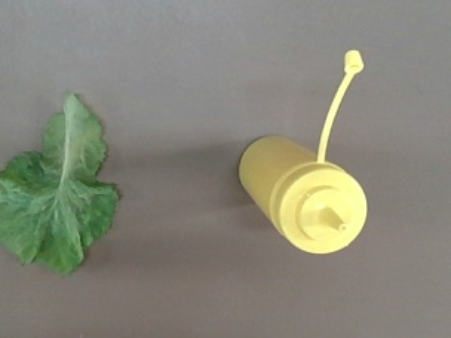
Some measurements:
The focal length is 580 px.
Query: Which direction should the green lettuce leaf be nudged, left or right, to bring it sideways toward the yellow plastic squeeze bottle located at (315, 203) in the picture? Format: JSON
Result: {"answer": "right"}
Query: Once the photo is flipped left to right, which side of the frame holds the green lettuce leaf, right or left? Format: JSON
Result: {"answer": "right"}
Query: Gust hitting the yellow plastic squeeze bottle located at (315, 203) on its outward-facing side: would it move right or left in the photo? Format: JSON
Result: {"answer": "left"}
